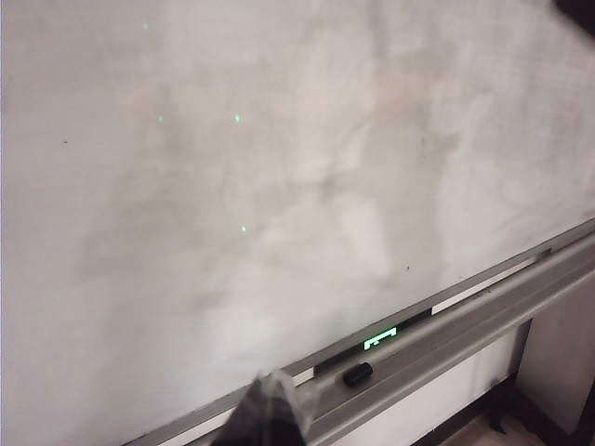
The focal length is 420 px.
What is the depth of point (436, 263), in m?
0.518
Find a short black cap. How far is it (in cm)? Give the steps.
Pixel: (358, 373)
Endpoints: (344, 383), (372, 367)
Size in the image = sqrt((372 - 344)^2 + (383 - 367)^2) = 32 px
Physical size ≈ 3.7 cm
Distance = focal length * physical size / size in the image = 420 * 3.7 / 32 = 48.6 cm
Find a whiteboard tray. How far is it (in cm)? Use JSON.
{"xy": [482, 316], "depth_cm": 56.4}
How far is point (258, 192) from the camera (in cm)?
33.4
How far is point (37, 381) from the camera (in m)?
0.294
